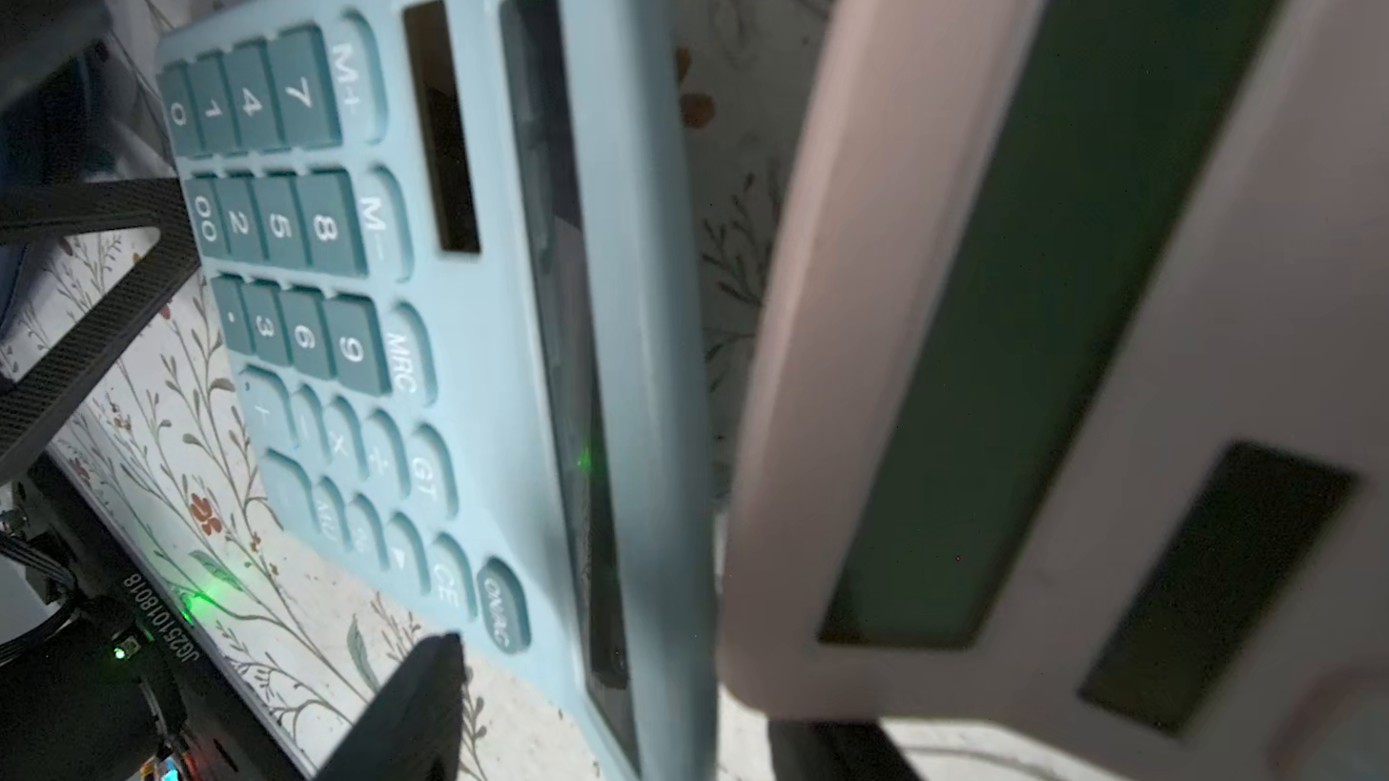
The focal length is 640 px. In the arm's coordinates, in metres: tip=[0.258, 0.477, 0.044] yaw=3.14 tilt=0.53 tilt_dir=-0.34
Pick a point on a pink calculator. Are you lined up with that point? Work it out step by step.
Pink calculator: at (1171, 242)
Going straight down, the gripper lands at: (706, 545)
Error right in the picture ≈ 0.052 m
Error up in the picture ≈ 0.065 m
Picture right, in the arm's axes = (cos(yaw), sin(yaw)) = (cos(3.14), sin(3.14)) = (-1.000, 0.002)
Picture up, in the arm's axes = (-sin(yaw), cos(yaw)) = (-0.002, -1.000)
Move = error right * picture right + error up * picture up = 0.052 * (-1.000, 0.002) + 0.065 * (-0.002, -1.000) = (-0.052, -0.065) m
Goal = tip + move = (0.258, 0.477) + (-0.052, -0.065) = (0.206, 0.412) m
Length of the move = sqrt((-0.052)^2 + (-0.065)^2) = 0.083 m
Lined up (within 0.02 m)? 0.083 >= 0.02, so no
